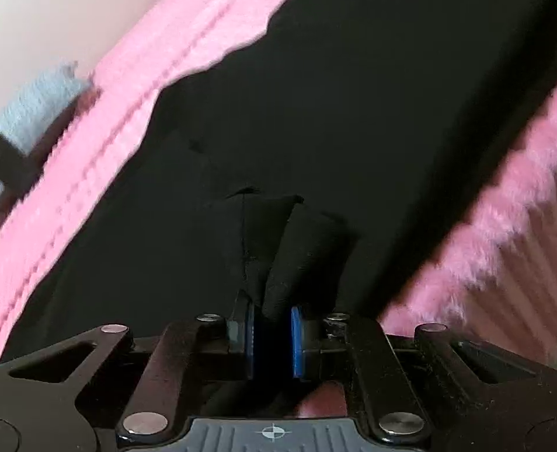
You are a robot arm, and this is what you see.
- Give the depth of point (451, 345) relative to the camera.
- 3.3 inches.
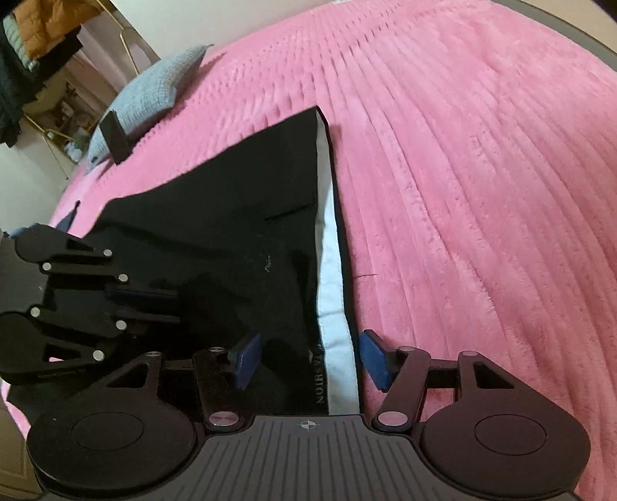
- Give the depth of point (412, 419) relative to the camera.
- 2.3 inches.
